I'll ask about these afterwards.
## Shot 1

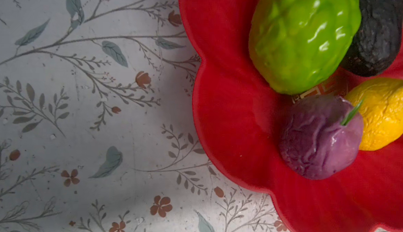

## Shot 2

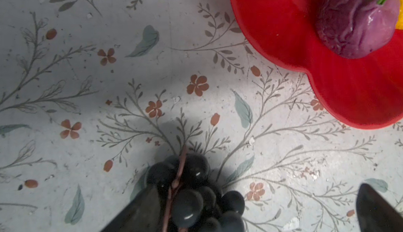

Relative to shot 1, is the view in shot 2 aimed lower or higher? Lower.
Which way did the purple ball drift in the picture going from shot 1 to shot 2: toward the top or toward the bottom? Toward the top.
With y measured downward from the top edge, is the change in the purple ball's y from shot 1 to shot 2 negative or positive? Negative.
